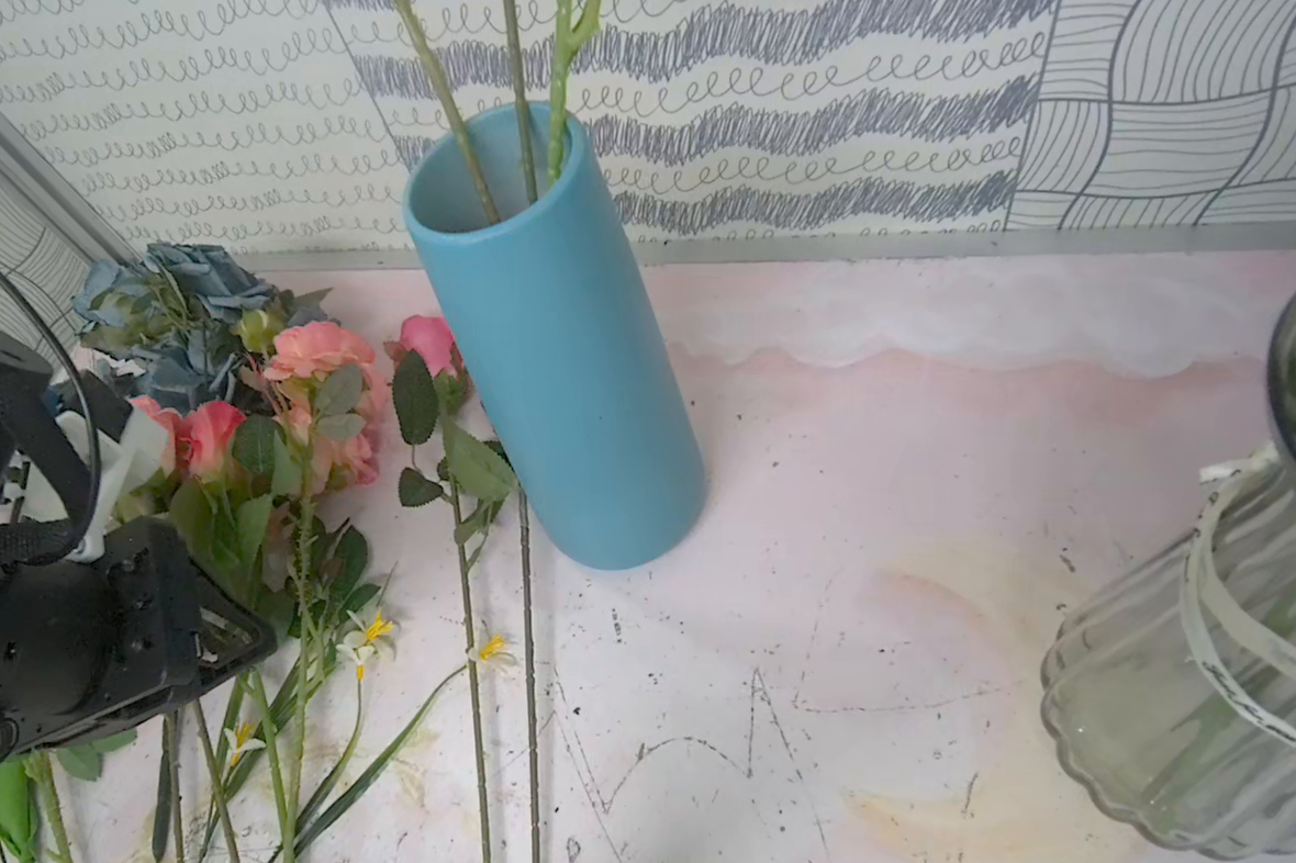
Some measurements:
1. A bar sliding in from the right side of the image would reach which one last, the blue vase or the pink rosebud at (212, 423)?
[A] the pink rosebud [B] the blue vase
A
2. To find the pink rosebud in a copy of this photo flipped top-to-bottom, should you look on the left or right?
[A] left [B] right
A
